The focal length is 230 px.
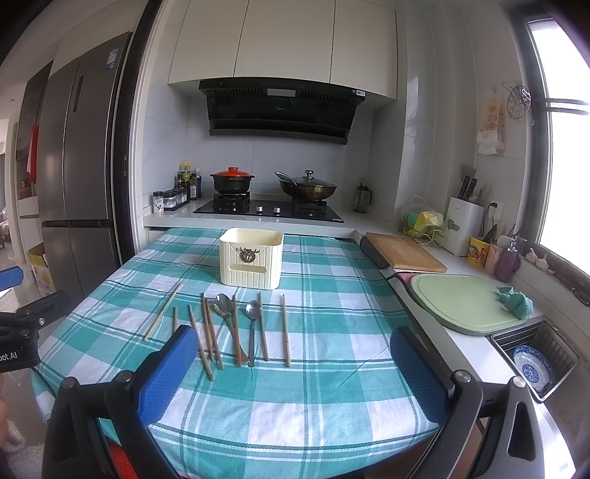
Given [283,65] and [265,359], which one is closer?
[265,359]

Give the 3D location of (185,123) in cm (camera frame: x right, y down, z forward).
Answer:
(-73.7, -80.7, 133.0)

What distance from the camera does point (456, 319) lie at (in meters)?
0.40

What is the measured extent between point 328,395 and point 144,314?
43.0 centimetres

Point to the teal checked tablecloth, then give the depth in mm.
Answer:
(316, 389), 321 mm

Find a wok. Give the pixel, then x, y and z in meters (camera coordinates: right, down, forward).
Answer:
(308, 188), at (0.069, -0.264, 1.187)

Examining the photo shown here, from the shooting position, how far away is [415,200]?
1090mm

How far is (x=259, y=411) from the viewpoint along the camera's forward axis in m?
0.27

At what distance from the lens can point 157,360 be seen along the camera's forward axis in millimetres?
75

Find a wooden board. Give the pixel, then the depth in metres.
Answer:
(405,252), 0.771 metres

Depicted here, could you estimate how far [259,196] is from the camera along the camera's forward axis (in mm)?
1578

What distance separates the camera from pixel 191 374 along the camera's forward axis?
31.5cm

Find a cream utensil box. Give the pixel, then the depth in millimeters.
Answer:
(251, 263), 586 millimeters

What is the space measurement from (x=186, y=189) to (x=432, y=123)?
1.50 meters

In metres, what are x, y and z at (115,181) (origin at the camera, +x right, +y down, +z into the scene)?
(-0.852, -0.295, 0.848)

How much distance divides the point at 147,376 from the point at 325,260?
0.79 metres

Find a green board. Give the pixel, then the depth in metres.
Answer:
(462, 302), 0.467 metres

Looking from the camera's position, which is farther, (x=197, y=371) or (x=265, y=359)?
(x=265, y=359)

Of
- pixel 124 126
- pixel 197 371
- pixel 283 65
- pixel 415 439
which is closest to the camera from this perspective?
pixel 415 439

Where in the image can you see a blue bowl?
(532, 368)

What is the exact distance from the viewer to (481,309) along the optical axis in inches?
16.96

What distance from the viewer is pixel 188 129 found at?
4.549 ft

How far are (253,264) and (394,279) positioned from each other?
1.337ft
